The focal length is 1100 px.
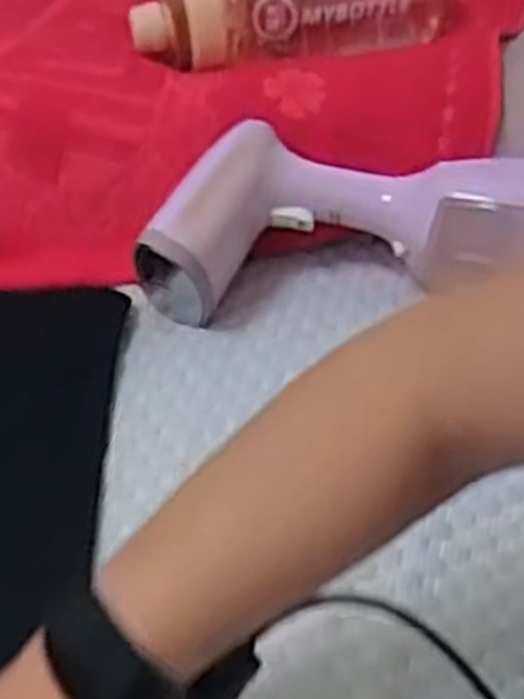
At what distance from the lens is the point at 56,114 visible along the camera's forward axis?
742 mm

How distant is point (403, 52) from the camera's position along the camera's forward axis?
78.4 centimetres

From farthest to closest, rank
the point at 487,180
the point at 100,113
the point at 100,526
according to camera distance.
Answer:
the point at 100,113, the point at 487,180, the point at 100,526

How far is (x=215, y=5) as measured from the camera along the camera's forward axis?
2.447ft

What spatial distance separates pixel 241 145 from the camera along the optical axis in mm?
690

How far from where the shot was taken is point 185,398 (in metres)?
0.683

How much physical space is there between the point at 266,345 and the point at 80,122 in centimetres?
19.6

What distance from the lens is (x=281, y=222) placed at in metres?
0.716

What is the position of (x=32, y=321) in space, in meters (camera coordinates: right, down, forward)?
(-0.146, -0.018, 0.713)

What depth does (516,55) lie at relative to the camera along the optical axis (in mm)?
764

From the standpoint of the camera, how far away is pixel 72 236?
0.759 m

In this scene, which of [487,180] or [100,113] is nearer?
[487,180]

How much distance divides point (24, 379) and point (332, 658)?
262 mm

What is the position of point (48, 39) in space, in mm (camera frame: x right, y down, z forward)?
(-149, -218, 781)

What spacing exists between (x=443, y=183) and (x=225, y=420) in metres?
0.200

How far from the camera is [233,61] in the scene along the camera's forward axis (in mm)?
768

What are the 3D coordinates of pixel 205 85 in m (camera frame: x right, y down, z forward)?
(-0.038, -0.183, 0.762)

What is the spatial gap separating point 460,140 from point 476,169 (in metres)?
0.054

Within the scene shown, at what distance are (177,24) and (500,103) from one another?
0.229m

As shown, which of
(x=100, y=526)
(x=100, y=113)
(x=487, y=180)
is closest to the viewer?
(x=100, y=526)

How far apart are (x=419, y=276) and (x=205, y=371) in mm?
155

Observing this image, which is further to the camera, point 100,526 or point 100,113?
point 100,113

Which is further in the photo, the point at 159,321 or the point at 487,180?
the point at 159,321
